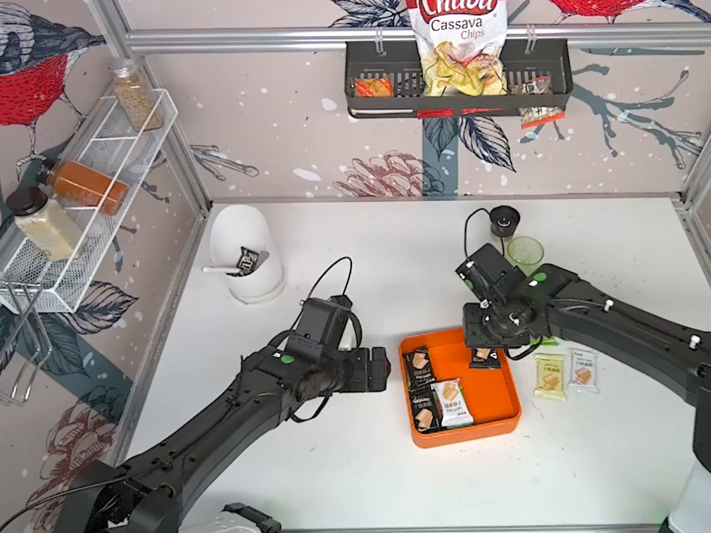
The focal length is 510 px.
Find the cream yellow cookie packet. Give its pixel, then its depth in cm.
(550, 384), 91.4 cm
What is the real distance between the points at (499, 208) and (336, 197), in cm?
43.9
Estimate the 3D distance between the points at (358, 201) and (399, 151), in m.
0.166
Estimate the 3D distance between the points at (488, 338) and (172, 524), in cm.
47.1
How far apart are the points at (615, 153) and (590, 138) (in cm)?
7.8
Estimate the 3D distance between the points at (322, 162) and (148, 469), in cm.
84.2
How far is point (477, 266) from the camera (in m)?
0.687
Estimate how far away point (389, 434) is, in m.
0.877
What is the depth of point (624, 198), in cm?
121.6
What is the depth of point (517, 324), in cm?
63.0
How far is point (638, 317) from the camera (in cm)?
54.8
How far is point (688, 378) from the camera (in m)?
0.481
